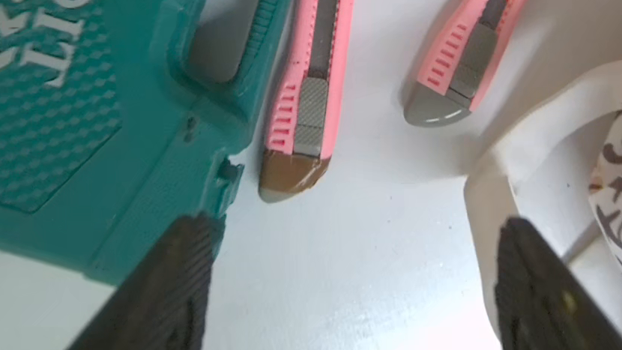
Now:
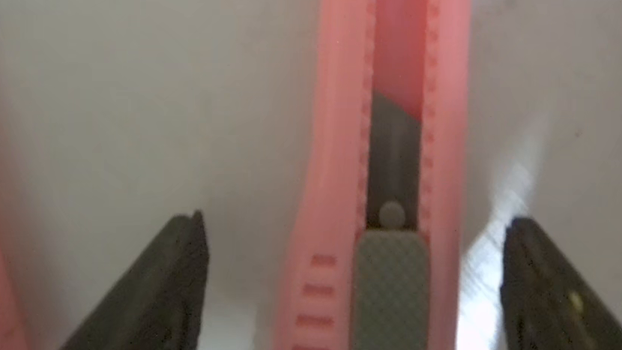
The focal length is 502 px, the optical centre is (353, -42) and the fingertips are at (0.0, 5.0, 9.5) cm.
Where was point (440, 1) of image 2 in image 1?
out of view
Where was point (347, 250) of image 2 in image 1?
[471, 27]
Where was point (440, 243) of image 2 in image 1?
[503, 35]
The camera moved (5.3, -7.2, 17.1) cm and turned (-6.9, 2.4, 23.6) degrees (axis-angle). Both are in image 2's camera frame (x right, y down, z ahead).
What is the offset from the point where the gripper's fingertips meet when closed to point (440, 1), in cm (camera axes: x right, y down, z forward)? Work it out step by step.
Match in image 1: out of view, so can't triangulate
Depth by eye: about 9.1 cm
Right of the camera = (x - centre x) * depth / focal length = (440 - 353) * 9.1 / 502 = 1.6 cm
Down from the camera = (y - centre y) * depth / focal length = (1 - (-42)) * 9.1 / 502 = 0.8 cm
Offset = (right, down, depth) - fingertips = (1.6, 0.8, 9.1) - (0.0, 5.0, 9.5) = (1.6, -4.2, -0.4) cm
Between the fingers? no
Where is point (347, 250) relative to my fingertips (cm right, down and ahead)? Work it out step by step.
Match in image 1: (471, 27)
Lens distortion: small
Corrected for the turn = (471, 27) rotated by (6.9, -2.4, -23.6) degrees = (454, -80)
Shift in y = -80 - 250 = -330 px
Pixels from centre = -80 - (-42) = -38 px
Depth = (focal length * move down - pixels from centre * move ahead) / shift = (502 * (-7.2) - (-38) * 17.1) / (-330) = (-3614.4 - (-649.8)) / (-330) = -2964.6 / (-330) = 9.0 cm
Right of the camera: about -0.1 cm
Down from the camera: about 4.9 cm
Offset = (right, down, depth) - fingertips = (-0.1, 4.9, 9.0) - (0.0, 5.0, 9.5) = (-0.1, -0.1, -0.5) cm
Between the fingers? yes
